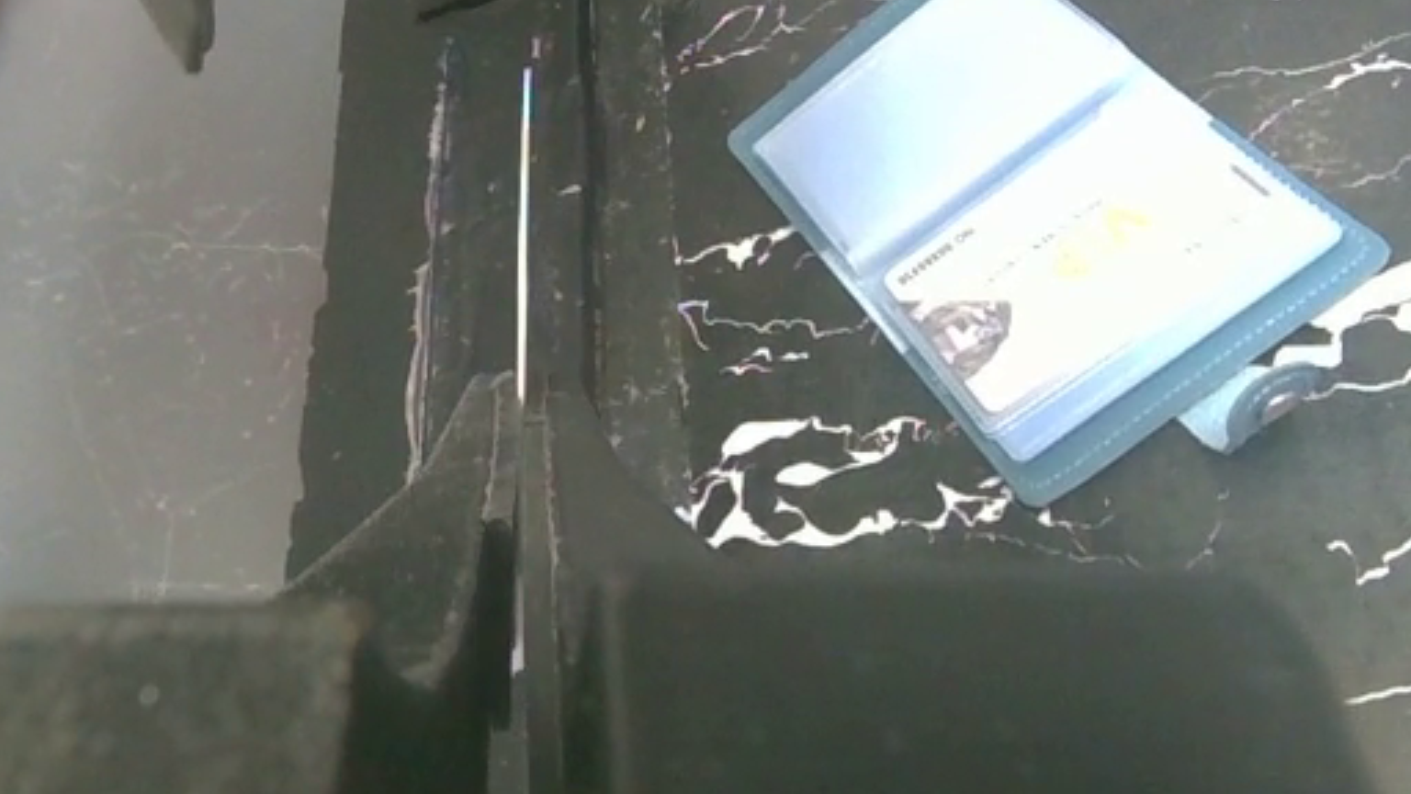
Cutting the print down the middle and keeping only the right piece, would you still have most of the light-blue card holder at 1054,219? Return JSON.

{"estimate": "yes"}

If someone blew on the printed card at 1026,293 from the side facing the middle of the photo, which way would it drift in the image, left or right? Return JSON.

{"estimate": "right"}

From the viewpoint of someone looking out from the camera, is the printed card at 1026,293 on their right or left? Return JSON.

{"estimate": "right"}

